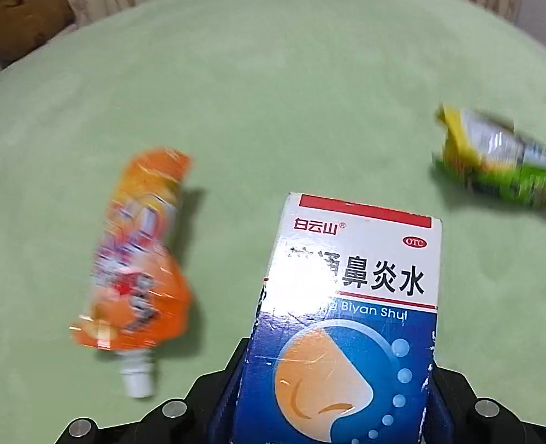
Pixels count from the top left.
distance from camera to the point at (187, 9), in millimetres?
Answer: 765 mm
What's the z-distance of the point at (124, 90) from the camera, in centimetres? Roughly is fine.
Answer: 44 cm
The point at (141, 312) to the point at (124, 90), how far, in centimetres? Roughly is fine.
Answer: 39 cm
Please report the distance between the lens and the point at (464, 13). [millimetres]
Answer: 550 mm
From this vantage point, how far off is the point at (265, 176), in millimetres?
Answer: 259 mm
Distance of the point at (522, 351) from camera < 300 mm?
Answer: yes
